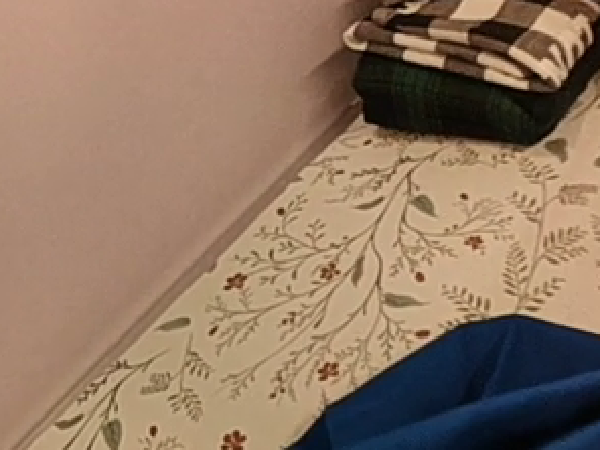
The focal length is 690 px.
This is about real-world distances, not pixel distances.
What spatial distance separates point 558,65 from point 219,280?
30.6 cm

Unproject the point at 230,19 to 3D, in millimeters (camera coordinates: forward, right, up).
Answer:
(555, -53, 170)

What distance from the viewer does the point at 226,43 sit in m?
0.56

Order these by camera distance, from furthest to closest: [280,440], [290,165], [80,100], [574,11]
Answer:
[290,165], [574,11], [80,100], [280,440]

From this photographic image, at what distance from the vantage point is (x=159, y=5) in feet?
1.65

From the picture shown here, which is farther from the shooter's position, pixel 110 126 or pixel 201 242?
pixel 201 242

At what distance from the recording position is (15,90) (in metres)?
0.43

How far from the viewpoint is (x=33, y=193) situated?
457 millimetres

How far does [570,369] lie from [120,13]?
381 millimetres

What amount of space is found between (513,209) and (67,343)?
0.35 m

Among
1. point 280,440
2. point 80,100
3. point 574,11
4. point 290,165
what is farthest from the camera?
point 290,165

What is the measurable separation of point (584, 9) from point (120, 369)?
0.47m

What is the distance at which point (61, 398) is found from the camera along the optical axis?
48.8 centimetres

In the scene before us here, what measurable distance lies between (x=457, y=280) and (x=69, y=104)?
0.29 m

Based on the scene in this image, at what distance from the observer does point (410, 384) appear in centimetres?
35.6

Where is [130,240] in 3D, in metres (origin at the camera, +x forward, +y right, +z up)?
(0.524, -0.131, -0.011)

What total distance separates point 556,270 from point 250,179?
279mm

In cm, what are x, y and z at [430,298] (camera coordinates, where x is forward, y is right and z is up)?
(44.8, 8.6, -4.7)

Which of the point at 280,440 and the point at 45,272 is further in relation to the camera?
the point at 45,272

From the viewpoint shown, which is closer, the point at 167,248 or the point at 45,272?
the point at 45,272

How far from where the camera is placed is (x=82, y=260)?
0.50 meters

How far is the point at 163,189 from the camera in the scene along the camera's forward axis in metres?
0.54

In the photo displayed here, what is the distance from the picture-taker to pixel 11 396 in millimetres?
471
